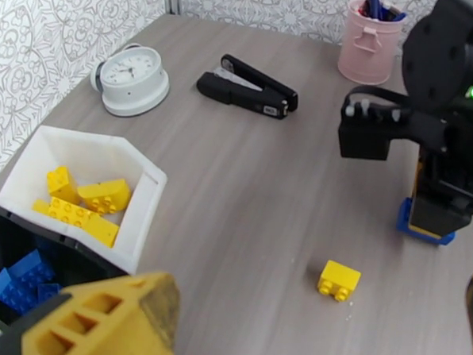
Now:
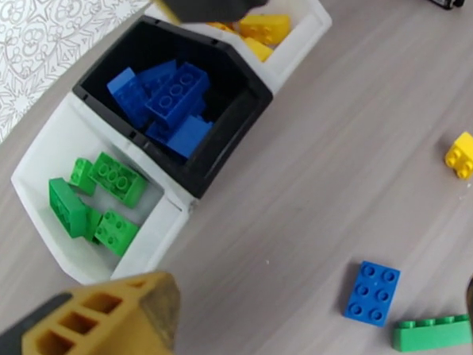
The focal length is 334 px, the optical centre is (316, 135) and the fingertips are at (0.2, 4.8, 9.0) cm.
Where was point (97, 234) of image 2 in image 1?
out of view
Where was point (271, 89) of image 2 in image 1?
[128, 271]
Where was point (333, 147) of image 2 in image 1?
[206, 312]
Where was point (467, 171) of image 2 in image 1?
[343, 295]
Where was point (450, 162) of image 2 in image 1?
[324, 291]
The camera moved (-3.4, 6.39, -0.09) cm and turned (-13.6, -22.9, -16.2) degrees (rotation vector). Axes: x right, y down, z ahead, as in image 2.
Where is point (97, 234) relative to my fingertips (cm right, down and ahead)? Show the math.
In image 1: out of view, so can't triangulate
Estimated depth: about 22.9 cm
Right of the camera: about -19.2 cm
Down from the camera: about 8.6 cm
From the fingertips = (right, down, depth) - fingertips = (-19.2, 8.6, 22.9) - (0.2, 4.8, 9.0) = (-19.4, 3.8, 13.9) cm
Is that point where the fingertips would close? no
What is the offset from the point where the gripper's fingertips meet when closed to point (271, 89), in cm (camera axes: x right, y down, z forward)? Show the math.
In image 1: (128, 271)
Lens distortion: too large to triangulate
Estimated depth: about 31.2 cm
Right of the camera = (x - centre x) * depth / focal length = (271 - 316) * 31.2 / 334 = -4.2 cm
Down from the camera = (y - centre y) * depth / focal length = (89 - 135) * 31.2 / 334 = -4.3 cm
From the fingertips = (right, down, depth) - fingertips = (-4.2, -4.3, 31.2) - (0.2, 4.8, 9.0) = (-4.4, -9.1, 22.2) cm
Is that point where the fingertips would close? no
